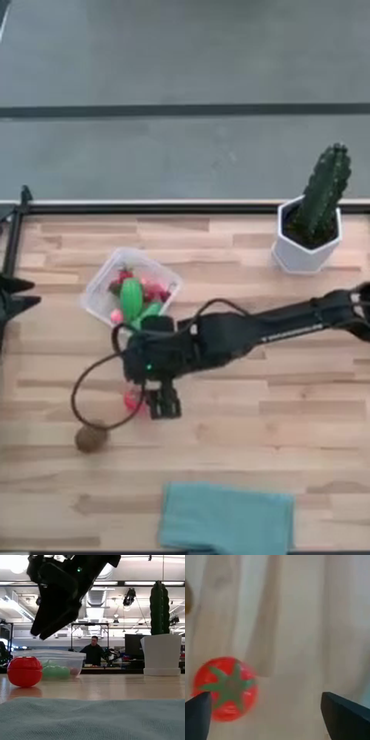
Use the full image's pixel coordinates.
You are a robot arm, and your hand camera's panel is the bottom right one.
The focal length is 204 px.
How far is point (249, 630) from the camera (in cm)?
21.7
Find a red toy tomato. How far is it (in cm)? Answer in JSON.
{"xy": [225, 689], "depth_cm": 15.6}
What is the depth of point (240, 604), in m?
0.223
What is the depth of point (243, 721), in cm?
19.5
